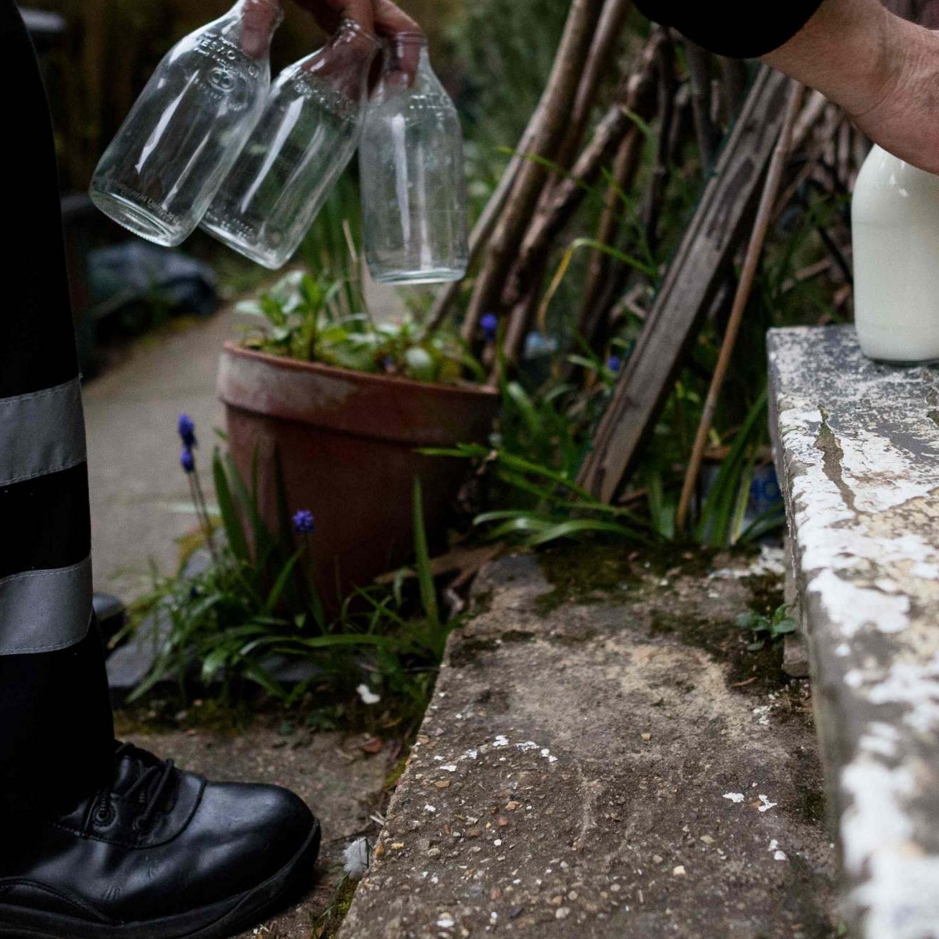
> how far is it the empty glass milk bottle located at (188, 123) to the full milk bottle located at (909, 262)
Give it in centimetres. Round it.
I'd say 51 cm.
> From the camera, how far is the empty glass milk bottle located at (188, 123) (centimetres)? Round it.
121 cm or so.
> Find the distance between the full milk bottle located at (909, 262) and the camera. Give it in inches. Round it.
Close to 42 in.
